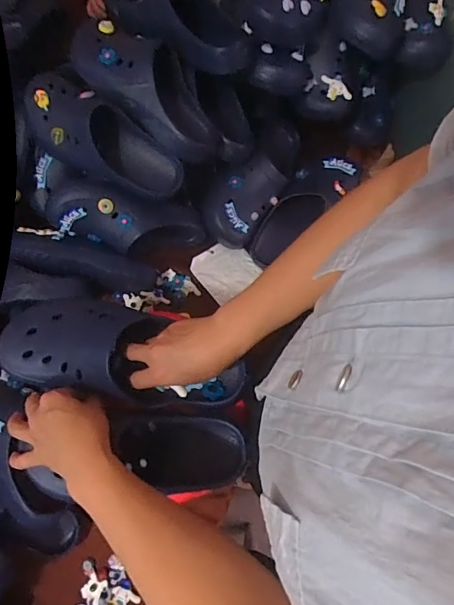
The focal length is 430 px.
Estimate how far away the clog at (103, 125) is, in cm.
71.6
